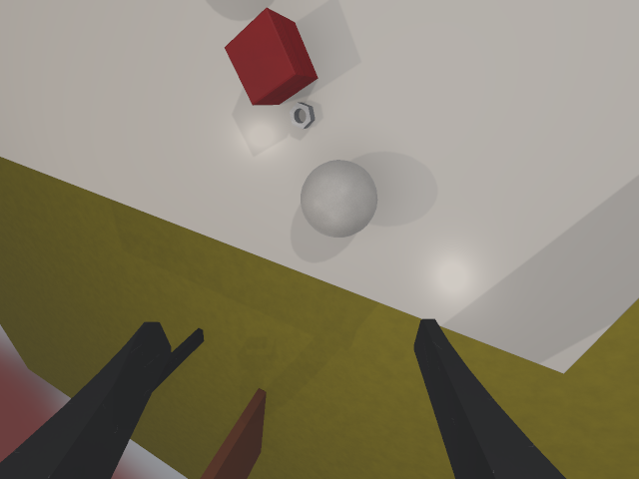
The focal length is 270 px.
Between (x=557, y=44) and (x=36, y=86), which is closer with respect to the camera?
(x=557, y=44)

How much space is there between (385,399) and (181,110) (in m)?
1.539

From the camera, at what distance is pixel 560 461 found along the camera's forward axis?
1.144 meters

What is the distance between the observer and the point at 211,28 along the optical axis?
0.824 feet

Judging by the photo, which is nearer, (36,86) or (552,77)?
(552,77)

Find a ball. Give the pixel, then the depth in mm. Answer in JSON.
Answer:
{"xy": [338, 199], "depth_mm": 205}

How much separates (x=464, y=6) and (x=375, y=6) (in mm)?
60

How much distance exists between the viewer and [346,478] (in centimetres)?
189.1

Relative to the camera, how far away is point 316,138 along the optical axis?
257 millimetres

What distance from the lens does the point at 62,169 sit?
1.431ft

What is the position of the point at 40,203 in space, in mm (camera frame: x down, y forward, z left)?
(-254, 1899, 1943)

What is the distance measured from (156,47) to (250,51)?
0.152 metres

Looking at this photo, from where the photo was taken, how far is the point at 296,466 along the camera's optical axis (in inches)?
83.28

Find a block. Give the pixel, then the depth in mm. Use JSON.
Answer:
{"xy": [271, 59], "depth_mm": 199}

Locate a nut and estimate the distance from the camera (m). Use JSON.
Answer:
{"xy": [296, 115], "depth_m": 0.249}

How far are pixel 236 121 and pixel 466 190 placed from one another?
9.08 inches

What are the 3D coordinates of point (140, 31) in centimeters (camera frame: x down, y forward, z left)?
(-21.4, 28.0, 18.4)

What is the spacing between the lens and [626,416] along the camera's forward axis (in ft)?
3.136

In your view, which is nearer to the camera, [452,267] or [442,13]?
[442,13]

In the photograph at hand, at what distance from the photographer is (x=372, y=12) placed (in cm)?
20.1
